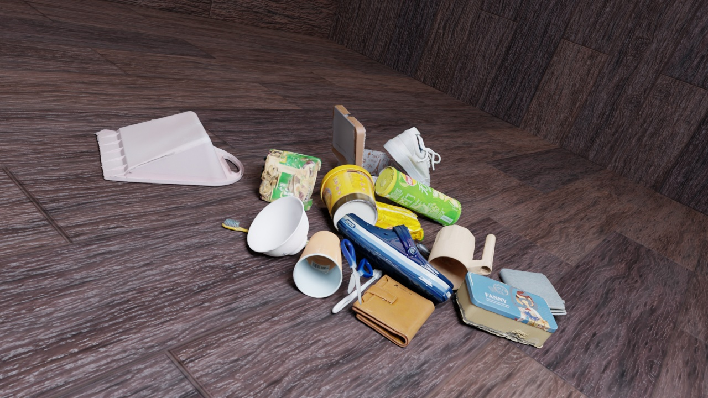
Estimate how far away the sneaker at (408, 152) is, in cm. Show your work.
Opposite edges: (390, 139), (429, 185)
Physical size across the view ~ 14.8 cm
Size in pixels = sqrt((429 - 390)**2 + (185 - 139)**2) = 60 px
Focal length ~ 510 px
Depth = focal length * physical size / size in pixels = 510 * 14.8 / 60 = 125.8 cm
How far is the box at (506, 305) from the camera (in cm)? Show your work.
Opposite edges: (456, 291), (557, 328)
Physical size across the view ~ 19.1 cm
Size in pixels = sqrt((557 - 456)**2 + (328 - 291)**2) = 108 px
Depth = focal length * physical size / size in pixels = 510 * 19.1 / 108 = 90.2 cm
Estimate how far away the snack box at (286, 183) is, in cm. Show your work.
Opposite edges: (262, 172), (314, 184)
Physical size across the view ~ 11.7 cm
Size in pixels = sqrt((314 - 262)**2 + (184 - 172)**2) = 53 px
Depth = focal length * physical size / size in pixels = 510 * 11.7 / 53 = 112.6 cm
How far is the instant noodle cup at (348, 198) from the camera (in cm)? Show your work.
Opposite edges: (336, 167), (336, 229)
Physical size across the view ~ 12.9 cm
Size in pixels = 229 - 167 = 62 px
Depth = focal length * physical size / size in pixels = 510 * 12.9 / 62 = 106.1 cm
